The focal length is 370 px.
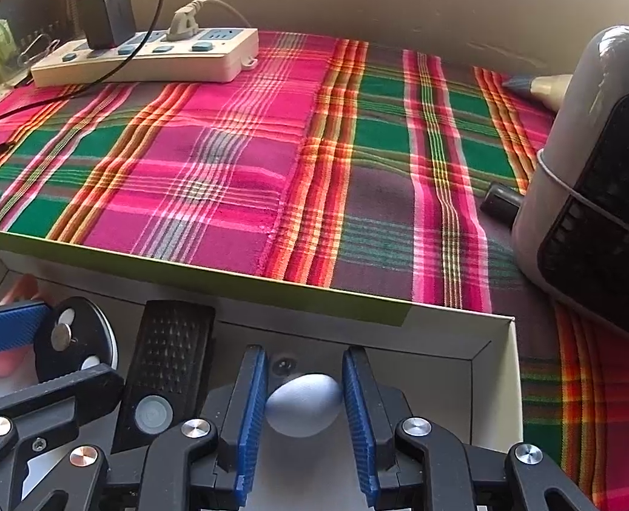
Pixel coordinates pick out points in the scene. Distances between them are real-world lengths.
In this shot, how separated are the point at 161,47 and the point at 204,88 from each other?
69 millimetres

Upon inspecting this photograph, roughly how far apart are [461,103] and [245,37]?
0.191 m

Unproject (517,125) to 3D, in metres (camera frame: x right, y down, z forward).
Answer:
(0.168, -0.108, 0.263)

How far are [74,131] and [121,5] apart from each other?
0.493 feet

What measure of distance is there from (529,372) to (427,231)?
0.277 ft

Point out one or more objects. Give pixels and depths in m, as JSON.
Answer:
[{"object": "round button", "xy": [153, 414], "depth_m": 0.100}, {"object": "small black cylinder", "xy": [501, 202], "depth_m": 0.190}, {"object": "black round disc", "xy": [70, 335], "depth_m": 0.111}, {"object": "white power strip", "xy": [146, 56], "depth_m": 0.265}]

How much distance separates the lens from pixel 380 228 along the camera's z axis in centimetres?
18.1

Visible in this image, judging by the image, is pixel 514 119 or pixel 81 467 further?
pixel 514 119

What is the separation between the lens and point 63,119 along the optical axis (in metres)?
0.249

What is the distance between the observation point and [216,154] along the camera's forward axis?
0.680 ft

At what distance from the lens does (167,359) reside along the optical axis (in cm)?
11.0

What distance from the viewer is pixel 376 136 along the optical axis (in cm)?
23.3

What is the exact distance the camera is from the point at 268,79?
27.9cm

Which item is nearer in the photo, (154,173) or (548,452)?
(548,452)

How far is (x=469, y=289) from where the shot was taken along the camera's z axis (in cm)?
16.1

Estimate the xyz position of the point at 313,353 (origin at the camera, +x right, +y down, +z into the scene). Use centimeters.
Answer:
(0.0, 3.7, 13.7)

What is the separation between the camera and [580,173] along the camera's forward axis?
0.363 feet

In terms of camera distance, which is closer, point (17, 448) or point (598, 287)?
point (17, 448)
